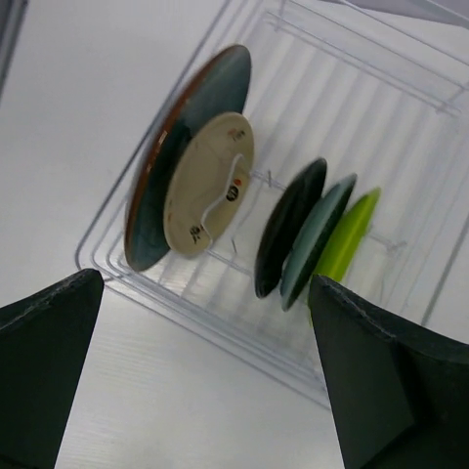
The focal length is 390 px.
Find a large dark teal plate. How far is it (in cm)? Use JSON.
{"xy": [217, 90], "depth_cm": 30.8}
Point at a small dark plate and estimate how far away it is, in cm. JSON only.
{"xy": [293, 207], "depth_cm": 32.2}
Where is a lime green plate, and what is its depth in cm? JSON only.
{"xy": [343, 243], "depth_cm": 31.0}
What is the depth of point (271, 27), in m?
0.50
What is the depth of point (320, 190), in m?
0.35
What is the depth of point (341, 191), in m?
0.32
